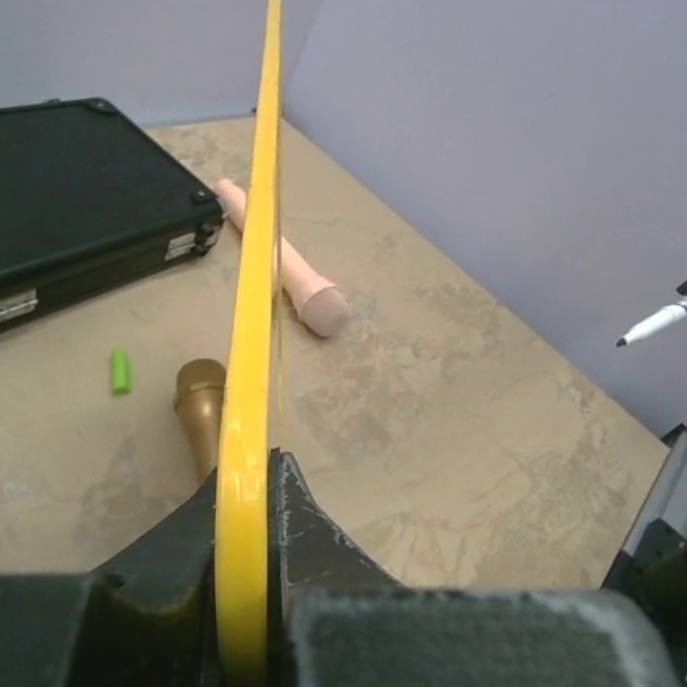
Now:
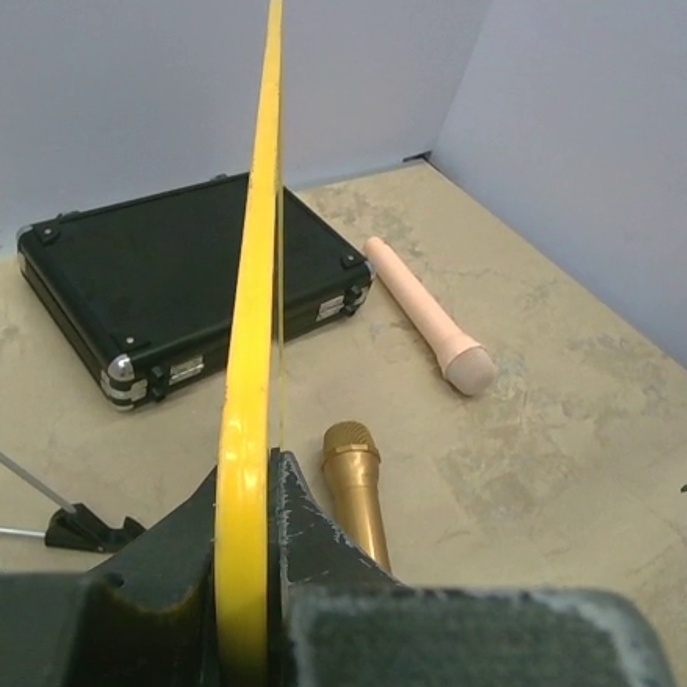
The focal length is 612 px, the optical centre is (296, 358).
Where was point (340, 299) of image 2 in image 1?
[191, 237]
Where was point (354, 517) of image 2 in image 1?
[212, 456]
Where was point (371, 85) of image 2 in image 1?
[219, 21]
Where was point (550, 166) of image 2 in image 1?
[395, 122]
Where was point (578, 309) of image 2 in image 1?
[422, 259]
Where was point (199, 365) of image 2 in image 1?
[32, 301]
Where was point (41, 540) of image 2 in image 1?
out of view
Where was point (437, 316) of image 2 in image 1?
[291, 258]
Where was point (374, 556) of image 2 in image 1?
hidden
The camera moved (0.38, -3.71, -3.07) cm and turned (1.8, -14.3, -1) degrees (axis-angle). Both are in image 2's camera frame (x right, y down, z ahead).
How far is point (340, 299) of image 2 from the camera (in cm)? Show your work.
Same point in image 1: (191, 237)
Lens distortion: small
Without the rotation = (191, 237) rotated by (-1.8, 14.3, 1) degrees = (347, 258)
Shift in y = 258 - 299 = -41 px
Pixels from centre = 258 - 358 = -100 px
Depth = (focal length * move down - pixels from centre * move ahead) / shift = (612 * (-3.71) - (-100) * (-3.07)) / (-41) = (-2270.52 - 307) / (-41) = -2577.52 / (-41) = 62.9 cm
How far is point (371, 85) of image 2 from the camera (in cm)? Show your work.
Same point in image 1: (219, 21)
Lens distortion: small
Without the rotation = (219, 21) rotated by (-1.8, 14.3, 1) degrees = (378, 45)
Shift in y = 45 - 85 = -40 px
Pixels from centre = 45 - 358 = -313 px
Depth = (focal length * move down - pixels from centre * move ahead) / shift = (612 * (-3.71) - (-313) * (-3.07)) / (-40) = (-2270.52 - 960.91) / (-40) = -3231.43 / (-40) = 80.8 cm
